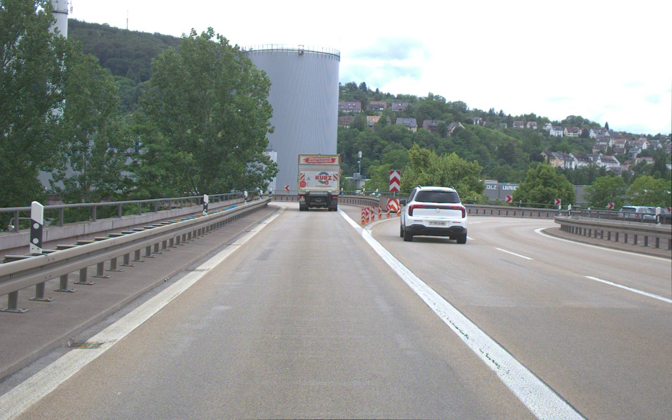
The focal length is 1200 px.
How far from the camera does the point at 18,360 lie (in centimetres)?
991

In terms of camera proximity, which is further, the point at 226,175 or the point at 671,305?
the point at 226,175

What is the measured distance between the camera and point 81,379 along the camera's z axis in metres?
9.52

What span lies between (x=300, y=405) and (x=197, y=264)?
14771mm

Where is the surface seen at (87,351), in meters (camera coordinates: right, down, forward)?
(-2.31, 1.36, 11.26)

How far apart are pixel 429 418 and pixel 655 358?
3843 mm

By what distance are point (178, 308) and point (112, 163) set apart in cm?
6124

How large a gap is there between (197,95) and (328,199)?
12754 mm

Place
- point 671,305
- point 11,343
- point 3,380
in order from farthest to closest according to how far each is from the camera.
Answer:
point 671,305
point 11,343
point 3,380

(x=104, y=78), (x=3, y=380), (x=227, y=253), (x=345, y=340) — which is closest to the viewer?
(x=3, y=380)

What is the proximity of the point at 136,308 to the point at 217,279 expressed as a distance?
4989 millimetres

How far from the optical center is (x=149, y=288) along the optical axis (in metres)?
17.3

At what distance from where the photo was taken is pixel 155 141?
77260mm

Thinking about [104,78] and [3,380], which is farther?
[104,78]

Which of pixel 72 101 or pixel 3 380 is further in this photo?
pixel 72 101

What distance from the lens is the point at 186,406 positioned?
8443 millimetres

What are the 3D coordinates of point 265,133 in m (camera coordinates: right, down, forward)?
(-4.52, -4.74, 78.94)

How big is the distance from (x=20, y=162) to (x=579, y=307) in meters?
64.5

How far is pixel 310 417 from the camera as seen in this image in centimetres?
807

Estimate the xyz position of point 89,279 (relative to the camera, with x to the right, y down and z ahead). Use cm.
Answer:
(-362, 109, 1776)

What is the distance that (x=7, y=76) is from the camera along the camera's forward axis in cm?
7908

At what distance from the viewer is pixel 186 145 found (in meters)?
78.7

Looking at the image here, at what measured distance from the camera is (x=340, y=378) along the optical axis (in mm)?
9775
